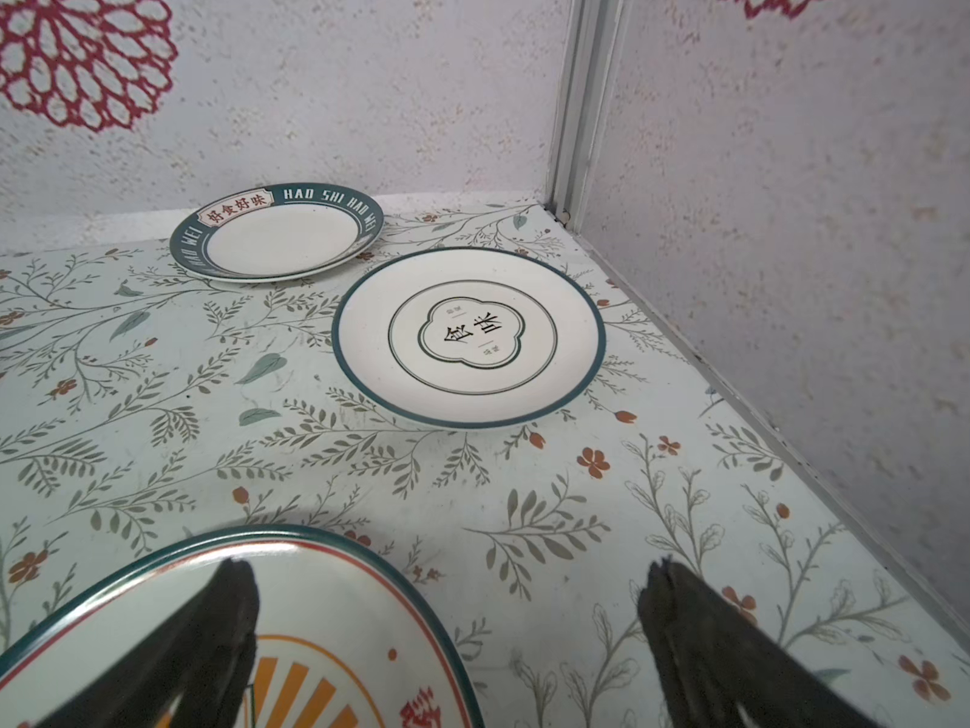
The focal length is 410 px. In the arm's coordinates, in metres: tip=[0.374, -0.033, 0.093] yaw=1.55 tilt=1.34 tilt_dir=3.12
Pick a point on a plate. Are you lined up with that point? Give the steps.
Plate: pixel (465, 334)
Going straight down, the gripper lands at: (457, 677)
Offset right in the picture: about 0.008 m
Offset up in the picture: about 0.186 m
Picture right, in the arm's axes = (cos(yaw), sin(yaw)) = (cos(1.55), sin(1.55)) = (0.021, 1.000)
Picture up, in the arm's axes = (-sin(yaw), cos(yaw)) = (-1.000, 0.021)
Move = offset right * picture right + offset up * picture up = 0.008 * (0.021, 1.000) + 0.186 * (-1.000, 0.021) = (-0.186, 0.012) m
Goal = tip + move = (0.374, -0.033) + (-0.186, 0.012) = (0.188, -0.021) m
Distance to move = sqrt((-0.186)^2 + 0.012^2) = 0.186 m
Lined up (within 0.02 m)? 0.186 >= 0.02, so no
